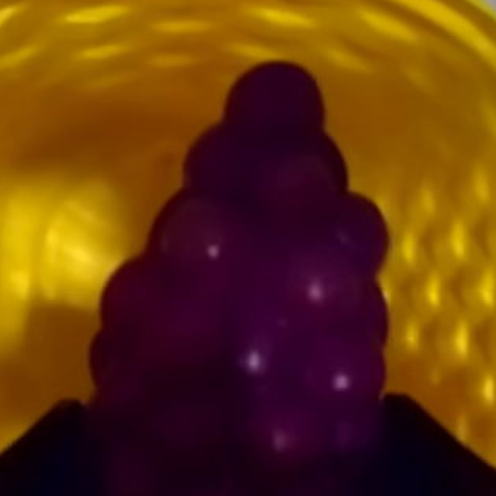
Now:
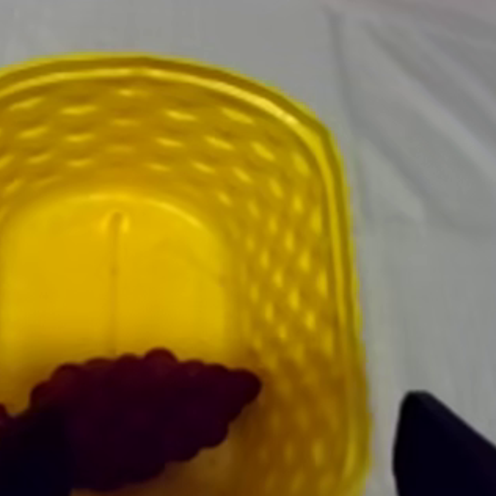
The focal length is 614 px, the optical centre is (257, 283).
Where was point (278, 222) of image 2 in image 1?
[438, 195]
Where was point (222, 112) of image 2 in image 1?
[357, 14]
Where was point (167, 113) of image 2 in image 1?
[255, 12]
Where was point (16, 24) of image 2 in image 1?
out of view
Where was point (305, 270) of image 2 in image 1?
[484, 297]
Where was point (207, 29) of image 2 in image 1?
out of view
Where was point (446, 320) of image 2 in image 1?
out of view
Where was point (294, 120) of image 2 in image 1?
out of view
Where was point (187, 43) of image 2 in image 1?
out of view
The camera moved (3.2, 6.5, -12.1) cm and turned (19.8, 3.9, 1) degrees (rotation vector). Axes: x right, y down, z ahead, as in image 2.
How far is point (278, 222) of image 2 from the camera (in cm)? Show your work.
Same point in image 1: (438, 195)
Lens distortion: too large to triangulate
Estimated depth ≈ 30.1 cm
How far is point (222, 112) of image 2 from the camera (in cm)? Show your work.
Same point in image 1: (357, 14)
Lens distortion: too large to triangulate
Estimated depth ≈ 27.9 cm
